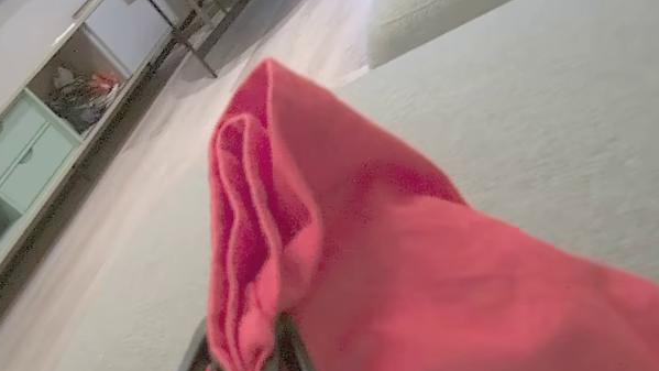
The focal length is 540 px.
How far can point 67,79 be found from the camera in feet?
8.81

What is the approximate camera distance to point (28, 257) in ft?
7.78

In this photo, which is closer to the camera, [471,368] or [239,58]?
[471,368]

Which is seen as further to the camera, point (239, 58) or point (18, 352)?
point (239, 58)

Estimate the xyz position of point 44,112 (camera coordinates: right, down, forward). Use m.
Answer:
(-1.284, -0.335, 2.333)

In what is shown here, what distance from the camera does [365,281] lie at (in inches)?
5.03

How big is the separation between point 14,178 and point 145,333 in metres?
2.29

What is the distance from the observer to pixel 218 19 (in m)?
2.73

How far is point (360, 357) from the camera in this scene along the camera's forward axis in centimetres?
11.7

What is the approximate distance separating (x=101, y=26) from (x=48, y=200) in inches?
35.07

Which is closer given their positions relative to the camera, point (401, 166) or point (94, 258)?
point (401, 166)

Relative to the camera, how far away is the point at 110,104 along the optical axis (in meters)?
2.57

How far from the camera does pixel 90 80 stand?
105.20 inches

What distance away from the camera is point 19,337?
5.755 ft

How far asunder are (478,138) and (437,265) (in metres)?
0.20

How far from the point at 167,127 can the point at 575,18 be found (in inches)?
82.62

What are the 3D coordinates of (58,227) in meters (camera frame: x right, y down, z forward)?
(-1.241, 0.189, 2.346)

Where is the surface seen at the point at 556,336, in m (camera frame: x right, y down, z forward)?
(0.047, 0.032, 0.121)

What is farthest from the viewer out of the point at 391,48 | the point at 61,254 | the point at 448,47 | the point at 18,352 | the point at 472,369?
the point at 61,254

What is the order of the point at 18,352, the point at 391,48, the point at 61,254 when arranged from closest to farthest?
the point at 391,48
the point at 18,352
the point at 61,254

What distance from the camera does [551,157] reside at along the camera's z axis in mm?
278

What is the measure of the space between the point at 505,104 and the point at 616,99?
0.200 feet
